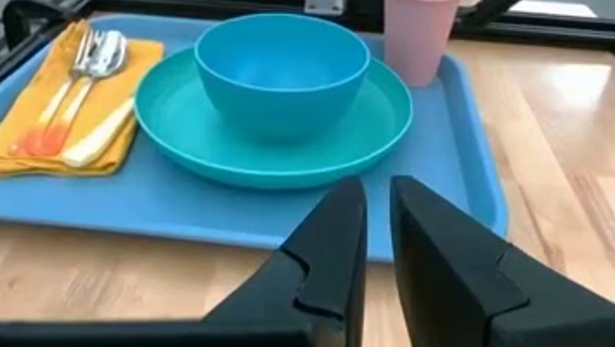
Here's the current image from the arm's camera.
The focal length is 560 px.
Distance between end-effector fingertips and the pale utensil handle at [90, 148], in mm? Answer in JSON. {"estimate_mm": 392}
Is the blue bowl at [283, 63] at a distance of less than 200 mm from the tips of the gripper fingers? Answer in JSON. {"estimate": false}
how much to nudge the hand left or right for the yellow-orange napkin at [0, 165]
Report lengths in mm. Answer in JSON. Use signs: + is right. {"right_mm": -260}
